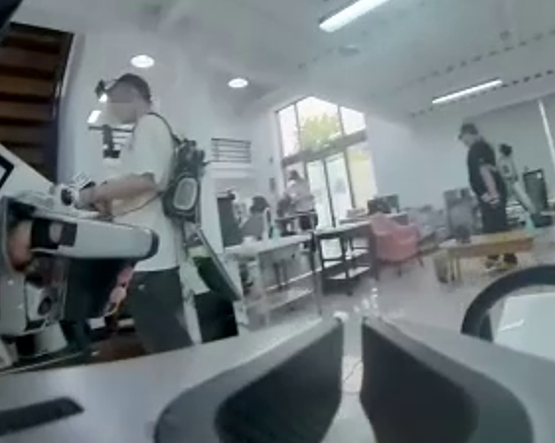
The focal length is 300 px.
How far is the point at (469, 311) to the point at (413, 2)? Use m. Tell me briefly.
Answer: Just about 3.16 metres.
Please tell me the depth of the point at (469, 311) as seen from the camera. Use m. Tell me briefly.
Answer: About 0.32 metres from the camera.
Order the point at (97, 2) and the point at (214, 22) by distance to the camera: which is closest? Tell me briefly.
Answer: Looks like the point at (97, 2).
Which one is more distant from the lens: the point at (433, 44) or the point at (413, 2)? Tell me briefly.
Answer: The point at (433, 44) is farther.
I want to know how far the point at (467, 222) is from the camera. Use m. Tell me briefly.
Answer: Around 4.82 metres.
From where this photo was taken, how far away is the point at (309, 38)? Use m. Tell me briefly.
Answer: Maybe 2.92 metres.
